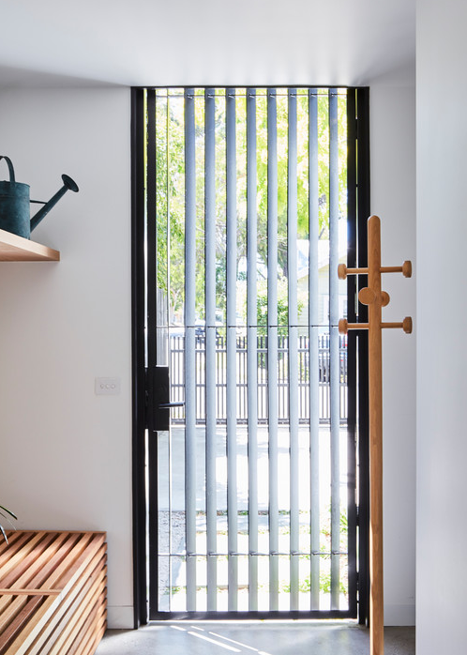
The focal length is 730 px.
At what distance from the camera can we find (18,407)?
11.1ft

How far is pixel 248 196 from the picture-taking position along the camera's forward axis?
343 centimetres

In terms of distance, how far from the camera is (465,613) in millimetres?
1723

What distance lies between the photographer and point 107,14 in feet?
8.24

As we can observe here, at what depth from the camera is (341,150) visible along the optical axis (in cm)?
344

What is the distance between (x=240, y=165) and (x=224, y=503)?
1605 millimetres

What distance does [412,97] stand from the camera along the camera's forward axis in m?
3.33

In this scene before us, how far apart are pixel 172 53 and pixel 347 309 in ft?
4.60

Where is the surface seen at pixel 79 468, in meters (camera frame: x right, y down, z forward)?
(-0.71, 0.65, 3.37)

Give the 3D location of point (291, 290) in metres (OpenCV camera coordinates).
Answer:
(0.27, -0.18, 3.44)

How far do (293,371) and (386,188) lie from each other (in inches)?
37.7

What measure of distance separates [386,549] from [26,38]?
2.67 m

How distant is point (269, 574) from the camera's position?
3449mm

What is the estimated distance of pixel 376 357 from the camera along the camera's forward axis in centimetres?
266

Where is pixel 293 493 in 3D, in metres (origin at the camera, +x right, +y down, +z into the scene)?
(0.28, 0.77, 3.42)

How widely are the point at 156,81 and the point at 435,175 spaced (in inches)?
67.5

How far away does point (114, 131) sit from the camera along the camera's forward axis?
11.0 feet

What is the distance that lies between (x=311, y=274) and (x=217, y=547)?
1.36m
